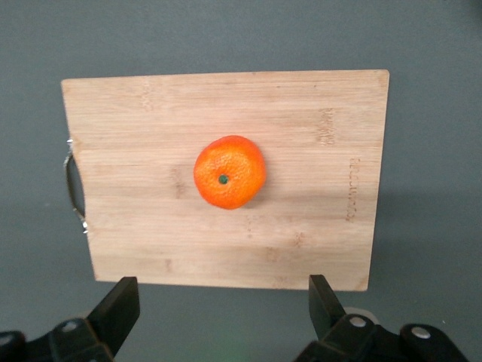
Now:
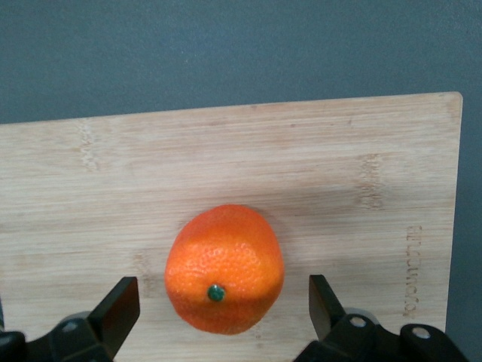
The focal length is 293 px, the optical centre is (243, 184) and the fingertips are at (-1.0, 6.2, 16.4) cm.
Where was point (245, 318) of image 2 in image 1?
[239, 196]
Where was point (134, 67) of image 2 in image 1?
[178, 44]
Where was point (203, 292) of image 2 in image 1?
[216, 178]
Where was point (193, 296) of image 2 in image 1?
[210, 179]
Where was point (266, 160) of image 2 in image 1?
[260, 108]
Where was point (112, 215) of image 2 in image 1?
[159, 141]
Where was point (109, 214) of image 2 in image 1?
[157, 140]
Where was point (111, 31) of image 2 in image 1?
[164, 19]
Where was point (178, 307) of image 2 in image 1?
[200, 188]
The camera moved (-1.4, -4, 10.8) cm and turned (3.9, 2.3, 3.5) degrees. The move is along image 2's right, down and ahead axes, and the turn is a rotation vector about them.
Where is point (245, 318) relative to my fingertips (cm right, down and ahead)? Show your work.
Match in image 1: (239, 196)
Lens distortion: small
Without the rotation = (239, 196) rotated by (-3.9, -2.3, -3.5) degrees = (229, 217)
Disparity in y = 217 - 318 = -101 px
Pixels from centre = 217 - 184 = 33 px
Depth = (focal length * move down - pixels from centre * move ahead) / disparity = (293 * (-4) - 33 * 10.8) / (-101) = (-1172 - 356.4) / (-101) = -1528.4 / (-101) = 15.1 cm
Right of the camera = (x - centre x) * depth / focal length = (245 - 243) * 15.1 / 293 = 0.1 cm
Down from the camera = (y - centre y) * depth / focal length = (318 - 184) * 15.1 / 293 = 6.9 cm
Offset = (right, down, depth) - fingertips = (0.1, 6.9, 15.1) - (-1.0, 6.2, 16.4) = (1.1, 0.7, -1.3) cm
Between the fingers? yes
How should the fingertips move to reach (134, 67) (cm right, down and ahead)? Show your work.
Match in image 1: (178, 44)
Lens distortion: small
Without the rotation = (178, 44) rotated by (-3.9, -2.3, -3.5) degrees = (160, 71)
Disparity in x = 160 - 134 = 26 px
Pixels from centre = 160 - 243 = -83 px
Depth = (focal length * move right - pixels from centre * move ahead) / disparity = (293 * (-1.4) - (-83) * 10.8) / 26 = (-410.2 - (-896.4)) / 26 = 486.2 / 26 = 18.7 cm
Right of the camera = (x - centre x) * depth / focal length = (134 - 243) * 18.7 / 293 = -7.0 cm
Down from the camera = (y - centre y) * depth / focal length = (67 - 184) * 18.7 / 293 = -7.5 cm
Offset = (right, down, depth) - fingertips = (-7.0, -7.5, 18.7) - (-1.0, 6.2, 16.4) = (-6.0, -13.7, 2.3) cm
Between the fingers? no
